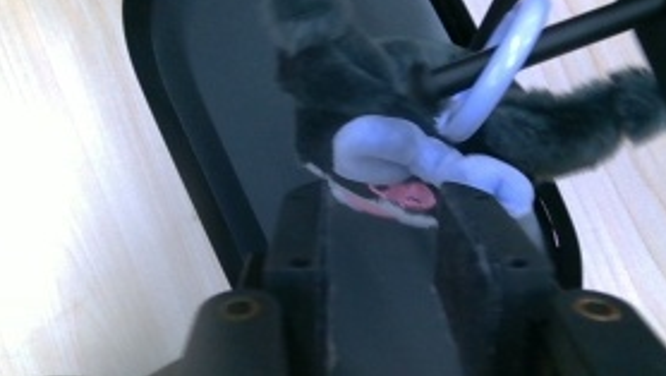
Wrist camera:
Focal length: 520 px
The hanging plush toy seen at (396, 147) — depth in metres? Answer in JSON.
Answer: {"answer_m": 0.10}
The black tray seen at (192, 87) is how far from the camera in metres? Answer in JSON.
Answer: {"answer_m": 0.28}
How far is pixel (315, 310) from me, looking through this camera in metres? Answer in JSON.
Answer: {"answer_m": 0.07}
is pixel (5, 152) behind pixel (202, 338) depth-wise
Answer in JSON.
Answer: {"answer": true}
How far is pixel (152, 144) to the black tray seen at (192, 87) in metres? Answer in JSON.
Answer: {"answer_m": 0.04}
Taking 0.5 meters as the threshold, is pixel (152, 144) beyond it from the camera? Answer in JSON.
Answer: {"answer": false}
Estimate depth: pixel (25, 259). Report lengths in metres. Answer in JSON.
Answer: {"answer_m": 0.29}
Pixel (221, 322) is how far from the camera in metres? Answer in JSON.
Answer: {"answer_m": 0.07}
